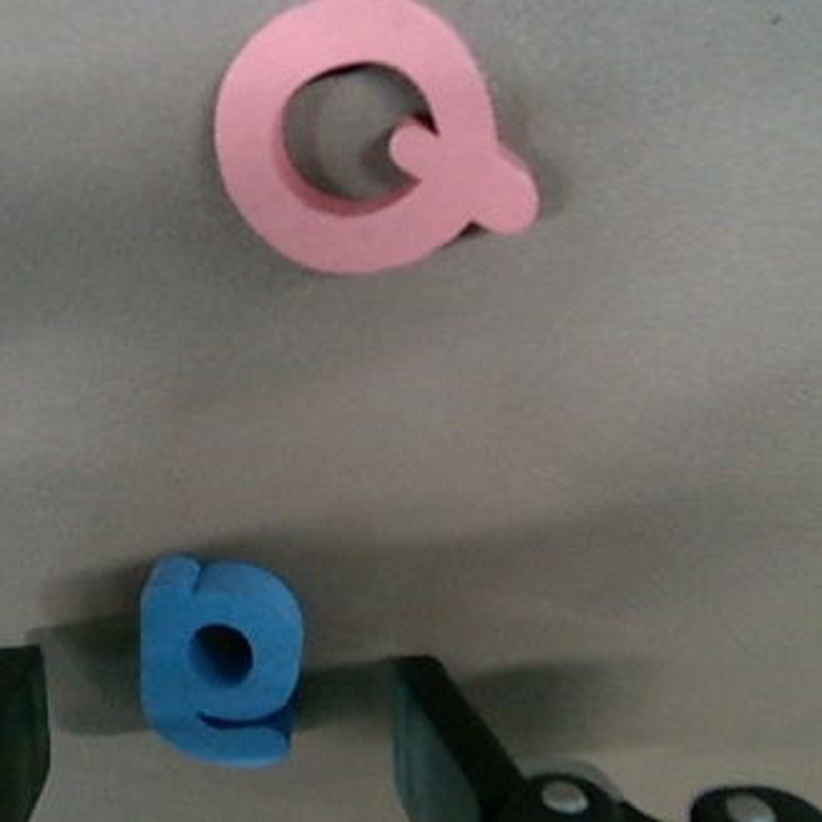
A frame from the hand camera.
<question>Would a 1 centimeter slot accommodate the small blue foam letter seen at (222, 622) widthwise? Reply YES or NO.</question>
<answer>NO</answer>
